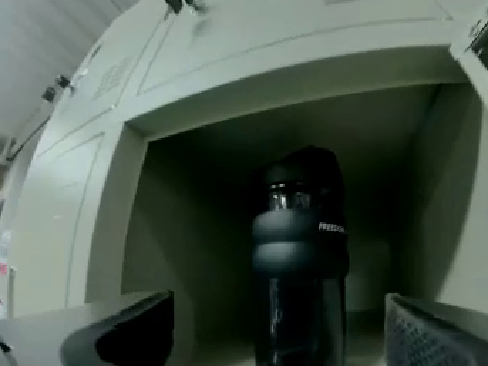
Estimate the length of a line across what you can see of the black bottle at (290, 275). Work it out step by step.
Actual size ≈ 7.6 cm
Edges: (253, 275), (346, 275)
Apparent size = 346 - 253 = 93 px
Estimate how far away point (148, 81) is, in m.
0.18
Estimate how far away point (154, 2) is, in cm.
32.7
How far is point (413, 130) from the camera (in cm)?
21.0
